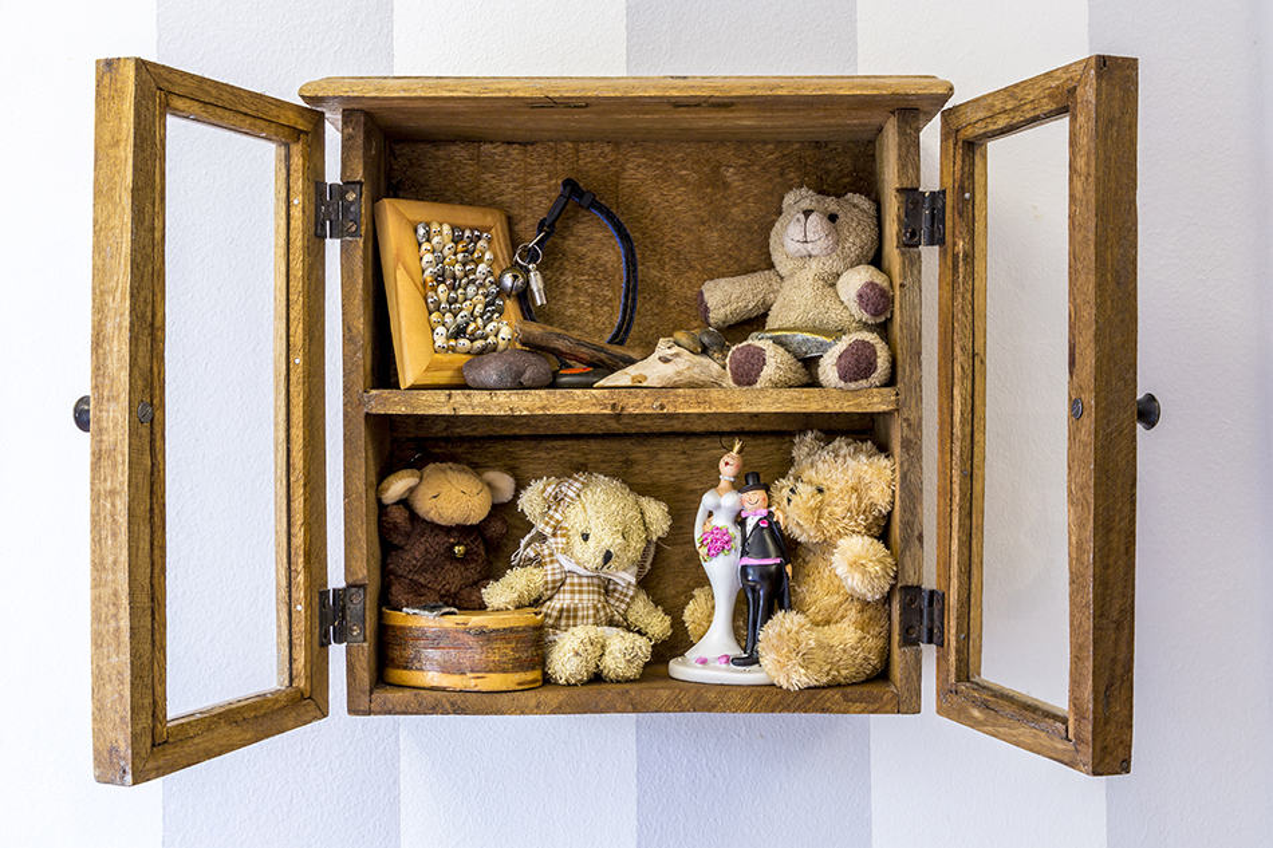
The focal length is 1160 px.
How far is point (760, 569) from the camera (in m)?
1.128
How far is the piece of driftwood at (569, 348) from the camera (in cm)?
115.8
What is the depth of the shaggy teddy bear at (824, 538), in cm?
112.7
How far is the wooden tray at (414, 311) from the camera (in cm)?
113.7
